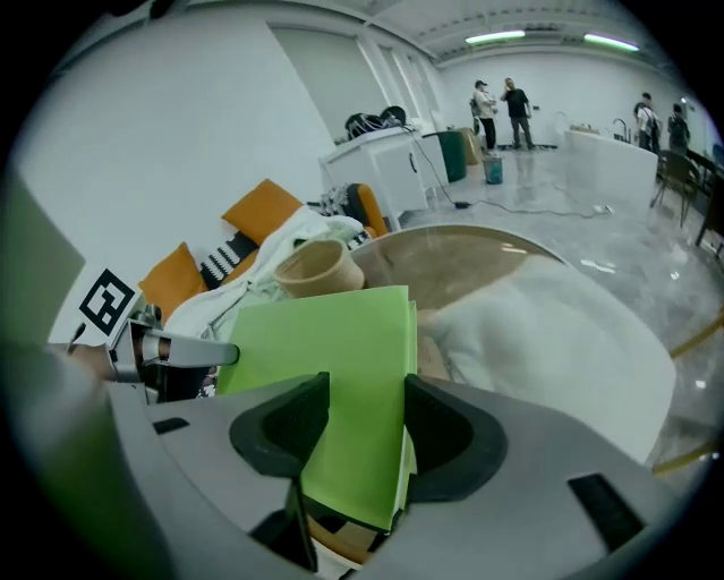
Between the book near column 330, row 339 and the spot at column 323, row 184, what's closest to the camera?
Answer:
the book near column 330, row 339
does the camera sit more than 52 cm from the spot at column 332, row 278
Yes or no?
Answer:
no
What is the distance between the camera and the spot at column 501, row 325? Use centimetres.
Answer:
~11.6 cm
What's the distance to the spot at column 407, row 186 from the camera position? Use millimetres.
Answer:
~1034 mm
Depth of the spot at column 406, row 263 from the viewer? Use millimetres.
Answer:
~379 mm
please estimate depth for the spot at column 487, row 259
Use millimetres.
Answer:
~293 mm
